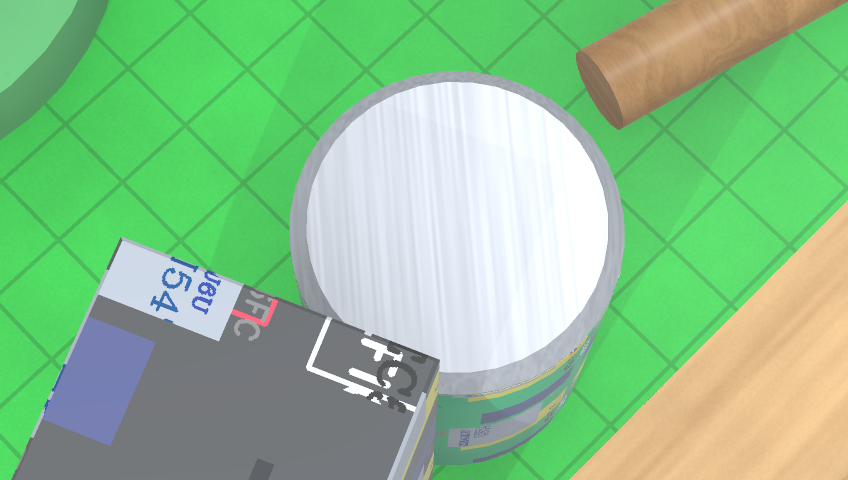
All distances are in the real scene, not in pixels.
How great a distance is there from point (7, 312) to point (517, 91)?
175 millimetres

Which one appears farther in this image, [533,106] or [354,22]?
[354,22]

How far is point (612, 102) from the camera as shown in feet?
1.721

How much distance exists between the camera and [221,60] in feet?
1.794

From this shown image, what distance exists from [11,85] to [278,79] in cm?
7.6

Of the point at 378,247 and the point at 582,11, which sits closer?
the point at 378,247

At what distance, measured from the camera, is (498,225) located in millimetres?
420

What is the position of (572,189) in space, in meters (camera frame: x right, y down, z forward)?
(0.033, -0.011, 0.422)

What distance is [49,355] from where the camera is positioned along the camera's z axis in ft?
1.720

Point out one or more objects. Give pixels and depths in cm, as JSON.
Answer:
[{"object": "can", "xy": [465, 245], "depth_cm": 41.9}]

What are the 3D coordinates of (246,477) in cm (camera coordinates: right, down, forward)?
(-3.3, 4.4, 36.1)

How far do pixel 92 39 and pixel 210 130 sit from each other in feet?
0.139

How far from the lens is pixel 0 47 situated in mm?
510

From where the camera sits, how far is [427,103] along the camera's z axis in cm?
42.8

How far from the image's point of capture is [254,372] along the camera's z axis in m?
0.366

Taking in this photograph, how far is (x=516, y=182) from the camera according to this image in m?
0.423

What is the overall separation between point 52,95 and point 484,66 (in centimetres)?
12.2

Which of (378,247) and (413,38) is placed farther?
(413,38)
